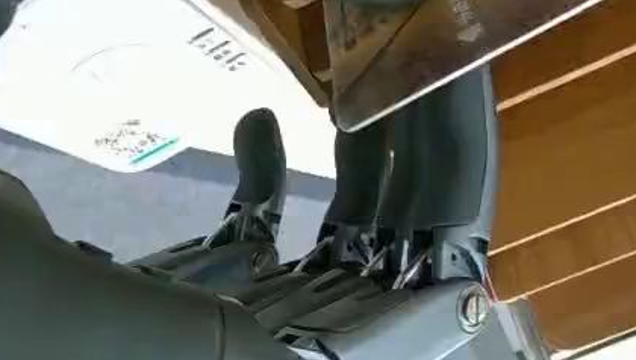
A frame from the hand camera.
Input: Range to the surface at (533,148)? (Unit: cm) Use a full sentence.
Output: Seen from the camera, the surface at (533,148) lies at a depth of 21.3 centimeters.
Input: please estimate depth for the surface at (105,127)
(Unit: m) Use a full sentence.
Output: In camera coordinates, the surface at (105,127) has a depth of 0.245 meters.
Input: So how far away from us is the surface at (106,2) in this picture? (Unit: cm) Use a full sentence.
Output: The depth of the surface at (106,2) is 19.0 centimeters.
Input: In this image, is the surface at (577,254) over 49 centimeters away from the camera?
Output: no
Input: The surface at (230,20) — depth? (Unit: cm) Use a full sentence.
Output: The range from the camera to the surface at (230,20) is 20.9 centimeters.
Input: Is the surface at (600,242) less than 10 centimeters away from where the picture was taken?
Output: no
